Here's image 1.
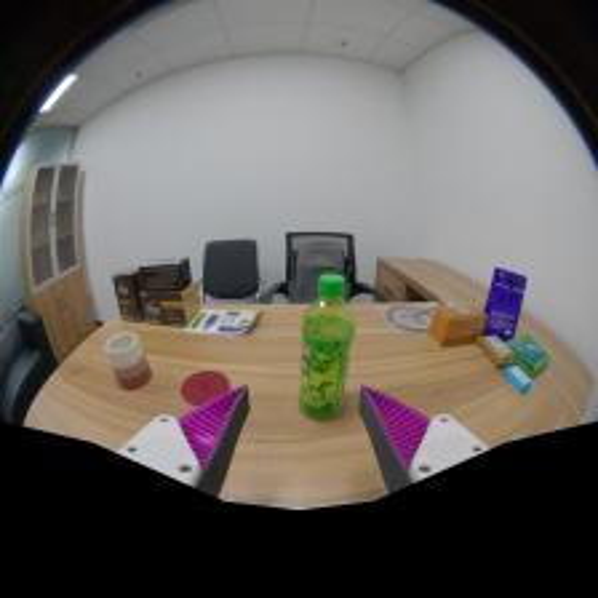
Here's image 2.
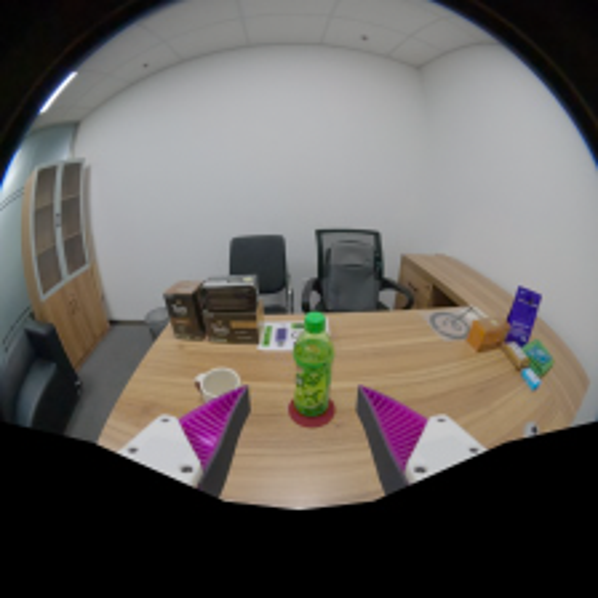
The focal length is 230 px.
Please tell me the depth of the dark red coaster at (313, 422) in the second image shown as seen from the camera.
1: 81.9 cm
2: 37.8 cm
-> 2
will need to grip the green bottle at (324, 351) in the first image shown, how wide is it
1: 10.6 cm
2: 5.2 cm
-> 2
